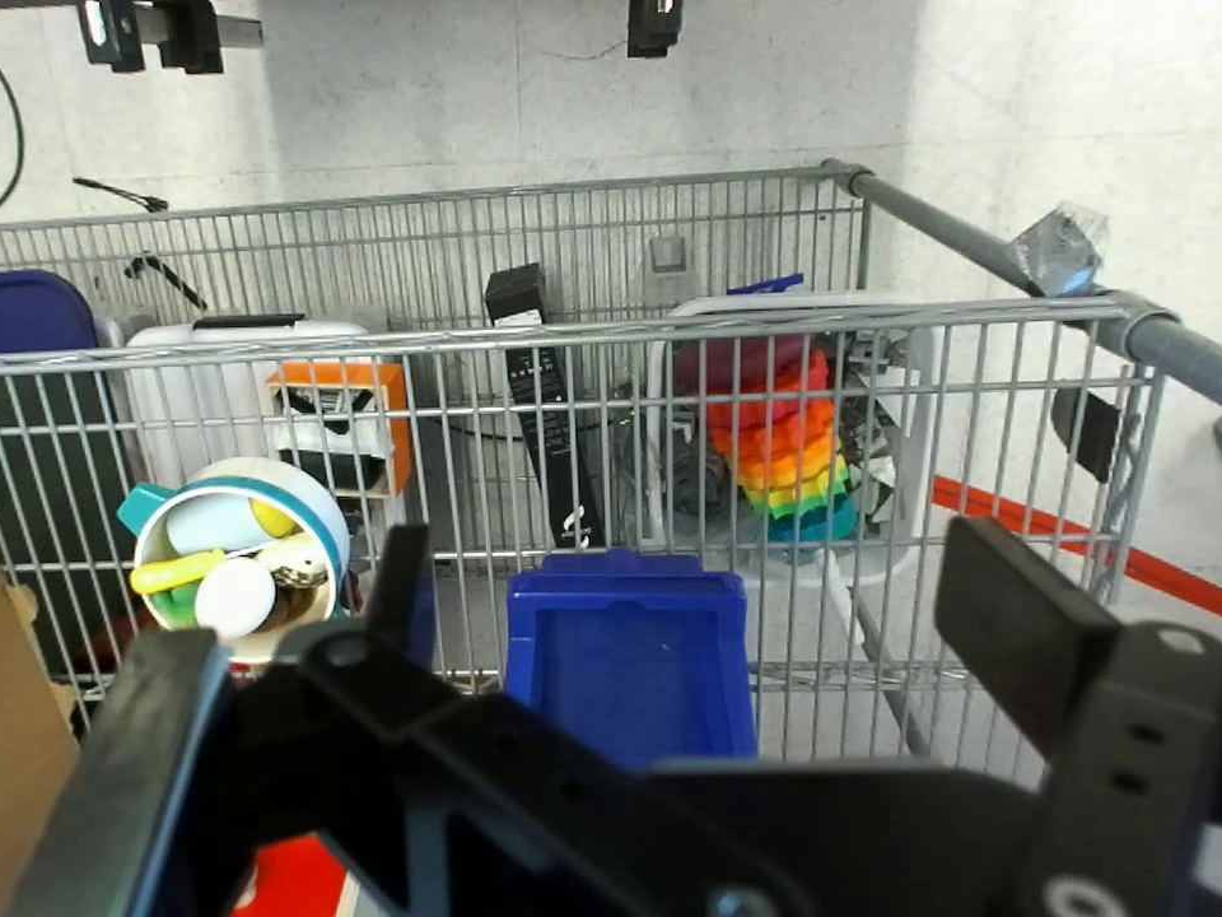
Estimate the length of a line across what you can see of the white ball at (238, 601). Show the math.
Actual size ≈ 4.3 cm
Edge pixels: (205, 578), (265, 619)
Size in the image = √((265 − 205)² + (619 − 578)²) = 73 px
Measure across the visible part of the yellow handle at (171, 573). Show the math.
Actual size ≈ 5.5 cm
Edge pixels: (130, 583), (221, 563)
Size in the image = √((221 − 130)² + (583 − 563)²) = 93 px
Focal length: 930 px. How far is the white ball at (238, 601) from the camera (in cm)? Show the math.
Depth = focal length × actual size ÷ size in the image = 930 × 4.3 ÷ 73 = 54.8 cm
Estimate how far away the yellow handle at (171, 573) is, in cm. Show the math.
Depth = focal length × actual size ÷ size in the image = 930 × 5.5 ÷ 93 = 55.0 cm
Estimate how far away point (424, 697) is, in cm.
10.4
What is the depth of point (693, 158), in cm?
117.9
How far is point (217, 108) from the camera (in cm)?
121.4
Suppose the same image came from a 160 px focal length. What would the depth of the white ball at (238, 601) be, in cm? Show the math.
Depth = focal length × actual size ÷ size in the image = 160 × 4.3 ÷ 73 = 9.4 cm
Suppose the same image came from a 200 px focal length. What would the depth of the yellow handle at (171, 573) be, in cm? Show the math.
Depth = focal length × actual size ÷ size in the image = 200 × 5.5 ÷ 93 = 11.8 cm
